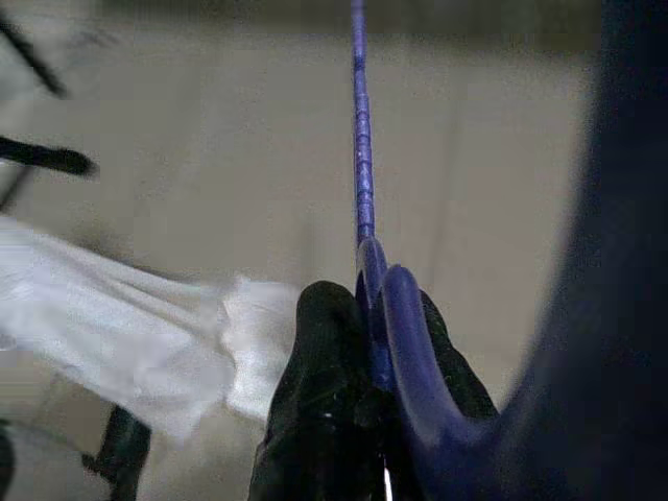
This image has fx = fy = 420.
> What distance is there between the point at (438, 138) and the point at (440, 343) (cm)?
Just about 84.1cm.
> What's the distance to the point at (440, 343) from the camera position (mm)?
71mm from the camera.
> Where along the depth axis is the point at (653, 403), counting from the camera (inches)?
Roughly 1.9in.
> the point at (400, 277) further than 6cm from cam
Yes
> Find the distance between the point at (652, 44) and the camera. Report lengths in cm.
Estimated at 6.4cm.
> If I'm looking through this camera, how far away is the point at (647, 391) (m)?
It's 0.050m away.
